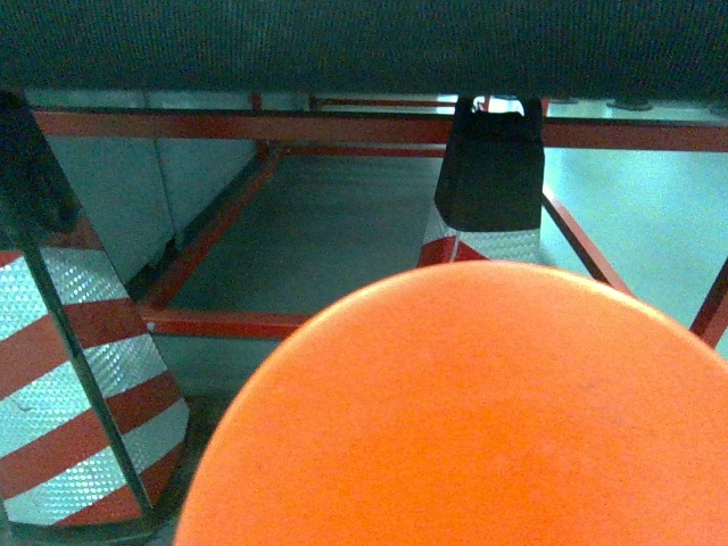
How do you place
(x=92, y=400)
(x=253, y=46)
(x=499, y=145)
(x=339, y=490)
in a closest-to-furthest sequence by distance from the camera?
(x=339, y=490)
(x=253, y=46)
(x=499, y=145)
(x=92, y=400)

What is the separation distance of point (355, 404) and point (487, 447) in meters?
0.018

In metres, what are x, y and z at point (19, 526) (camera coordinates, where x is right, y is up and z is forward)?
(-0.477, -0.329, 0.619)

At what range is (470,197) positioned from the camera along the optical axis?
47.9 centimetres

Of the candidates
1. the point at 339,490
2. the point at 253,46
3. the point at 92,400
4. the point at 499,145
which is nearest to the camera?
the point at 339,490

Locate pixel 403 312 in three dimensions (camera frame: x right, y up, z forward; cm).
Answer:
(0.5, -0.4, 6.9)

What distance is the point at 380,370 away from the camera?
6.5 cm

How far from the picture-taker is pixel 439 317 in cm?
6.8

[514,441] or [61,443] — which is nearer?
[514,441]

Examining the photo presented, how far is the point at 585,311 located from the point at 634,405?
0.015m

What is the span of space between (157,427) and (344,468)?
705 millimetres

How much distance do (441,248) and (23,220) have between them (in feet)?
1.412

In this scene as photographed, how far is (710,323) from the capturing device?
0.882m

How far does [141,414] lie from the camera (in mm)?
628

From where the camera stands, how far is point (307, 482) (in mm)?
60

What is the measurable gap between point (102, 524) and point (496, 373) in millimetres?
755

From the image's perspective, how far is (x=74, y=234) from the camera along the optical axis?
525 millimetres

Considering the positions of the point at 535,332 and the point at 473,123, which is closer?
the point at 535,332

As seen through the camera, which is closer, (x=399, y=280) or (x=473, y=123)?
(x=399, y=280)

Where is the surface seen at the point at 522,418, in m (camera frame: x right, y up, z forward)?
(0.020, -0.018, 0.061)

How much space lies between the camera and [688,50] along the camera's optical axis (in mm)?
123

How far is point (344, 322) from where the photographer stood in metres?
0.069

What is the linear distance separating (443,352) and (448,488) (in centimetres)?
1.8
